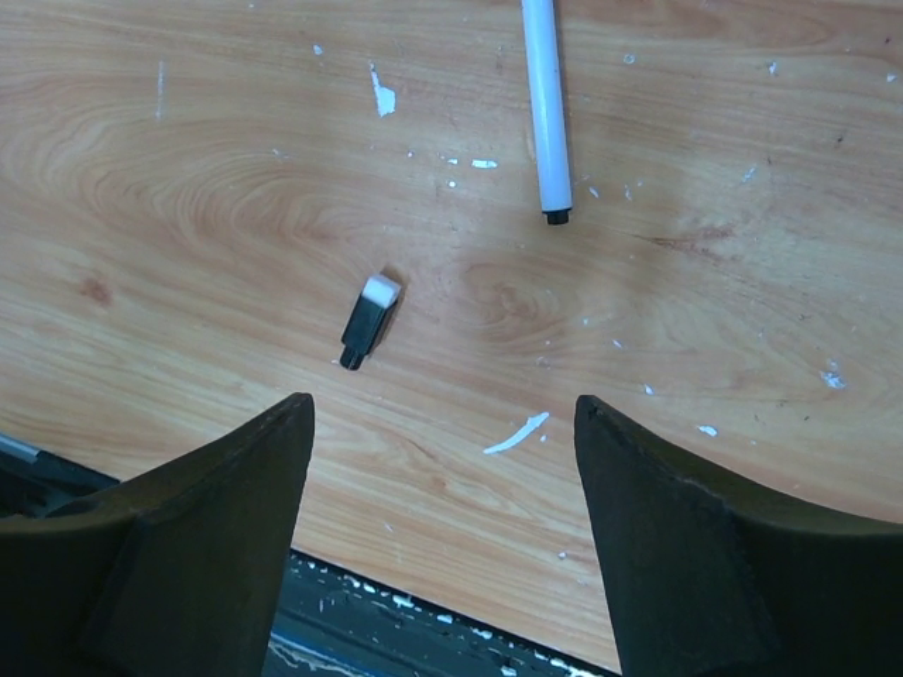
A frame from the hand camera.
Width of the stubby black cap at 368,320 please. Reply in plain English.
16 mm or so.
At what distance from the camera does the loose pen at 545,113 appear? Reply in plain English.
Looks like 169 mm.
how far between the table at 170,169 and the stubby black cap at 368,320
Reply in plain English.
I'd say 106 mm.
